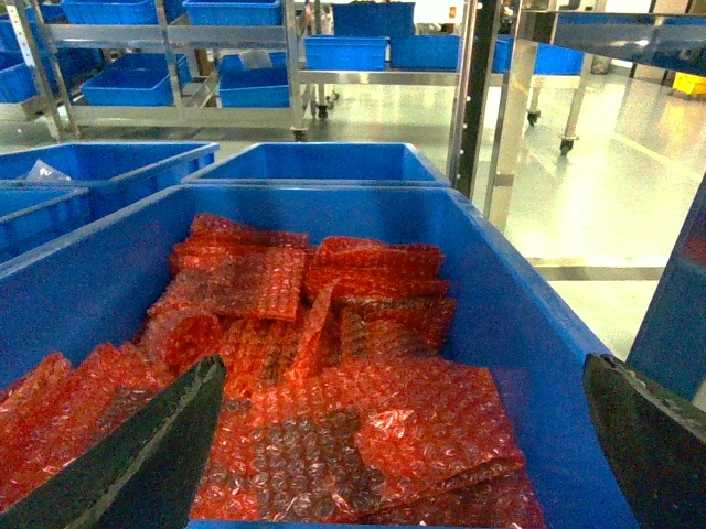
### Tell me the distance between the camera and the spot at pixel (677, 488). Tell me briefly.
About 0.07 m.

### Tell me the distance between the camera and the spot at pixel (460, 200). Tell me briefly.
About 0.50 m.

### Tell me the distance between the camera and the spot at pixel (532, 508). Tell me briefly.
About 0.22 m.

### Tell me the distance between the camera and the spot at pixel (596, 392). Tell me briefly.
About 0.10 m.

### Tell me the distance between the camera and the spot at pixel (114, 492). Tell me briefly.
About 0.06 m.

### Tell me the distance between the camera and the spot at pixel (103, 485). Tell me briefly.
About 0.06 m.

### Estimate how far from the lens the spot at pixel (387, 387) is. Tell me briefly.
0.28 m.

